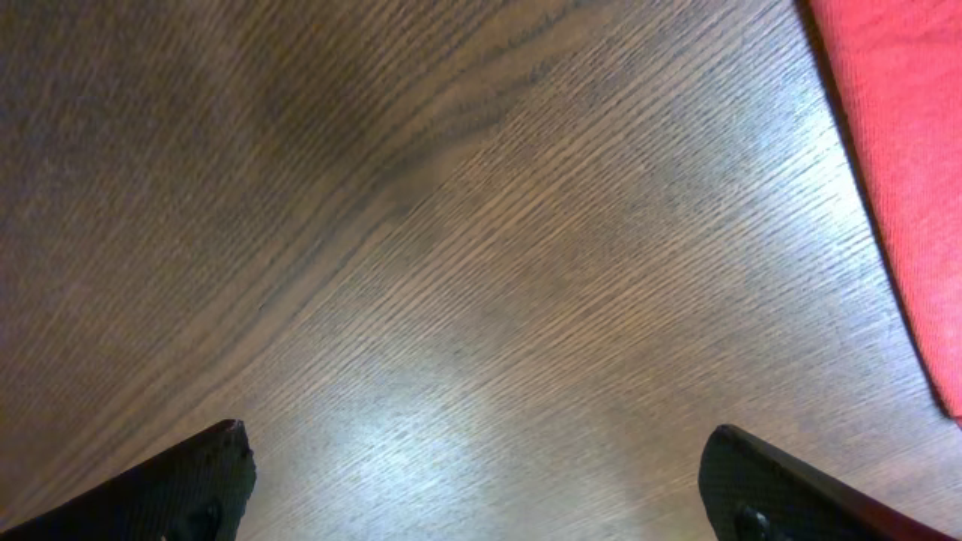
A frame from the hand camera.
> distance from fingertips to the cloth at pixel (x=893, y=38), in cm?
Roughly 14.5 centimeters.
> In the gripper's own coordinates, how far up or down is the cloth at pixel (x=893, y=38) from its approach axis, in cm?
Up by 7.3 centimeters.
